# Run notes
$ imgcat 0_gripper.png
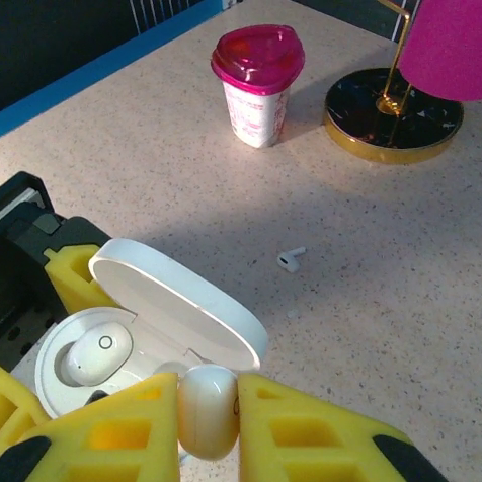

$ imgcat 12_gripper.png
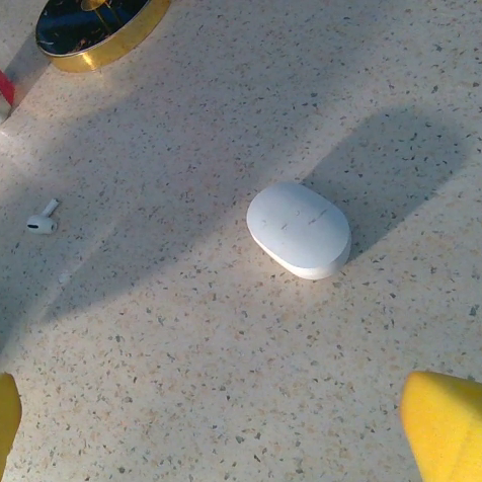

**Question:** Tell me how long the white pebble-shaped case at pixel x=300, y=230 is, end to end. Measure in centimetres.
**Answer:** roughly 5.9 centimetres

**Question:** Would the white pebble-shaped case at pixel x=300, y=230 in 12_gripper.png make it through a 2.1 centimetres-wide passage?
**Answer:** nope

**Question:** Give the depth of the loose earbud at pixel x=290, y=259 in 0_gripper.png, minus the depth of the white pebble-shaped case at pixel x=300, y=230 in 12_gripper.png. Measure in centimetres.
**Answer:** 17.6 centimetres

